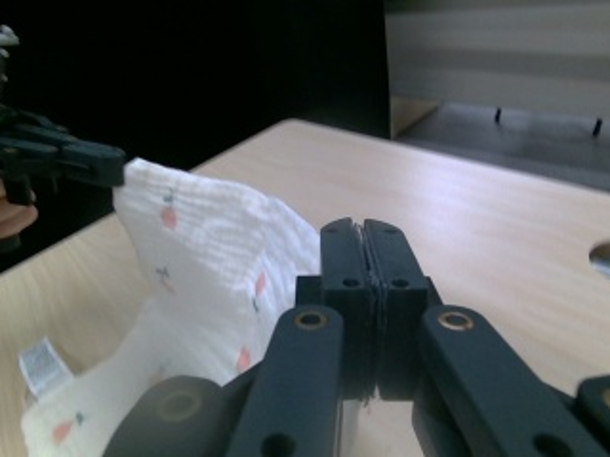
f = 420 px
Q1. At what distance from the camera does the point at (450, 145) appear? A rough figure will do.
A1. It's 74 inches away.

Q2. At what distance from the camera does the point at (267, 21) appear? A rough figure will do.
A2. It's 41 inches away.

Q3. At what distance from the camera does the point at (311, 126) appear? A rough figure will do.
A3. It's 28 inches away.

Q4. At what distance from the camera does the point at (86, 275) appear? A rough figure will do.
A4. It's 20 inches away.

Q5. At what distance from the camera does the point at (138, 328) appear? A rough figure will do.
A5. It's 16 inches away.

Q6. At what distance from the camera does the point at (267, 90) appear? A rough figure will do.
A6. It's 43 inches away.

